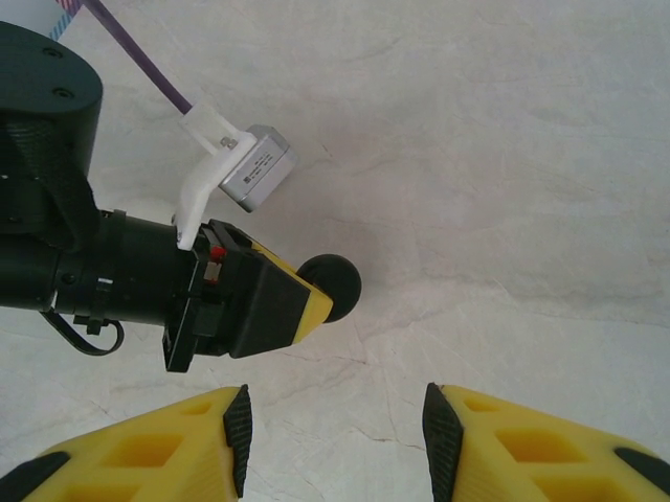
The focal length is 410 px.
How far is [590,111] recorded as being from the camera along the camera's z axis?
12.71 inches

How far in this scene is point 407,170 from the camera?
35.4 cm

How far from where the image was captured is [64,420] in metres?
0.369

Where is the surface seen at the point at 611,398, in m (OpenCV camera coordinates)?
(0.175, 0.091, 0.252)

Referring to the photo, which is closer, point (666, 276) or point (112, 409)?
point (666, 276)

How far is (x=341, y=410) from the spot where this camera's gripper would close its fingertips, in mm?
221

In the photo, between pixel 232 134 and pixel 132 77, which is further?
pixel 132 77

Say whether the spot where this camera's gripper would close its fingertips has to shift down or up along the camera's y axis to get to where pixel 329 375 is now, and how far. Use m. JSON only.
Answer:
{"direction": "down", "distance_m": 0.058}

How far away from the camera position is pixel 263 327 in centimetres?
23.0

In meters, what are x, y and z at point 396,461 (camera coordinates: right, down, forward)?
(0.045, 0.141, 0.276)

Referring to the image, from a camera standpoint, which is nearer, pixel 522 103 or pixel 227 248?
pixel 227 248

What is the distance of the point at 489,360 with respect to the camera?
0.281 meters

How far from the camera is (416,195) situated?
0.343 m

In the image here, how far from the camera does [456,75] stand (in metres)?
0.374

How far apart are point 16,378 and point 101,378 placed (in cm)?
10.7

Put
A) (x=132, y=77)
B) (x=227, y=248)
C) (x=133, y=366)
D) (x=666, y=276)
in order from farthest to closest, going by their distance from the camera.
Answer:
(x=132, y=77) → (x=133, y=366) → (x=666, y=276) → (x=227, y=248)

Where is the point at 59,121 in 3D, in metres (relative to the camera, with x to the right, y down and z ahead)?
(-0.095, -0.046, 0.142)

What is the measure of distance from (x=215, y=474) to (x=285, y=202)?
32.5cm

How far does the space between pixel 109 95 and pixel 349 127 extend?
13.53 inches

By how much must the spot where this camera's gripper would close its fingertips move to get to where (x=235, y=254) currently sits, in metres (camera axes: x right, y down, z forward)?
(-0.050, -0.034, 0.117)

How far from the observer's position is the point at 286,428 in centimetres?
30.6

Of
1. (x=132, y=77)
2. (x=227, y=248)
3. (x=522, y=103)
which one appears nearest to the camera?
(x=227, y=248)

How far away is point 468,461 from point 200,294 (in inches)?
6.46

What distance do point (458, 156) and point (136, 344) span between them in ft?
1.084

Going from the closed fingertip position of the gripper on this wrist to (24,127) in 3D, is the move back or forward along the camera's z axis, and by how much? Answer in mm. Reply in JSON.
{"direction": "forward", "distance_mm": 43}

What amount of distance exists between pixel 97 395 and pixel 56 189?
280mm

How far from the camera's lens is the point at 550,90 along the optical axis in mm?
340
